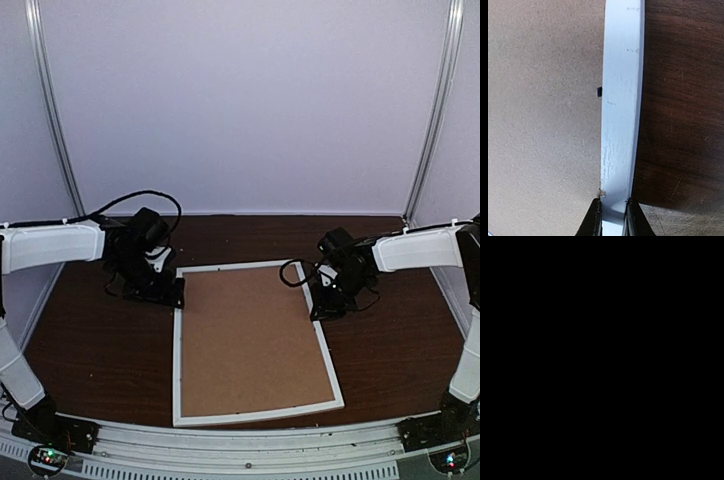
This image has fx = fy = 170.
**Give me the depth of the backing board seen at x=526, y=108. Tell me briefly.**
0.100 metres.

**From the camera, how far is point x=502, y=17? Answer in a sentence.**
I'd estimate 0.091 metres.

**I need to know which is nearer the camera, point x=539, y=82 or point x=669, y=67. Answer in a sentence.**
I'd say point x=669, y=67.

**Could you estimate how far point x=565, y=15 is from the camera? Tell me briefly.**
Somewhere near 0.077 metres.

